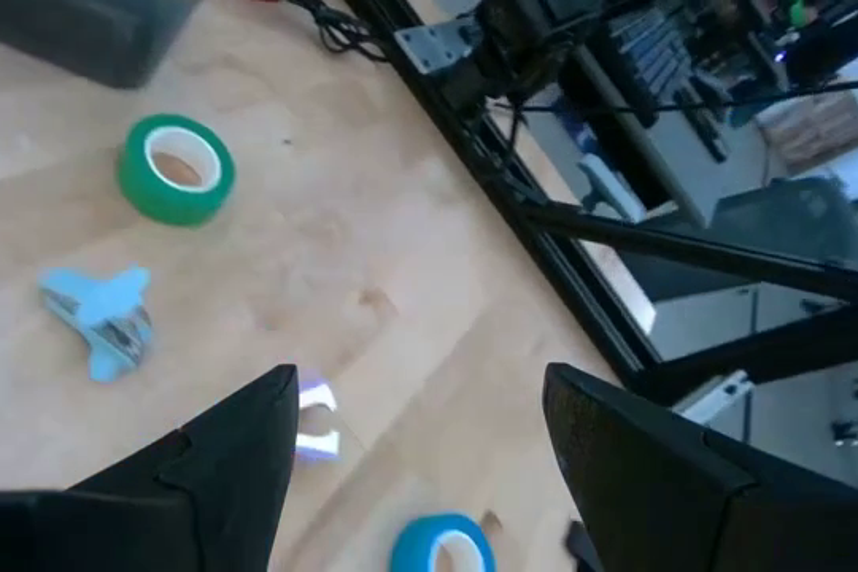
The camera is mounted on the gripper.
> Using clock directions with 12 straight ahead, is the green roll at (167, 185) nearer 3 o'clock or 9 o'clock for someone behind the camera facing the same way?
9 o'clock
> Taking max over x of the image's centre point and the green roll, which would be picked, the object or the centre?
the centre
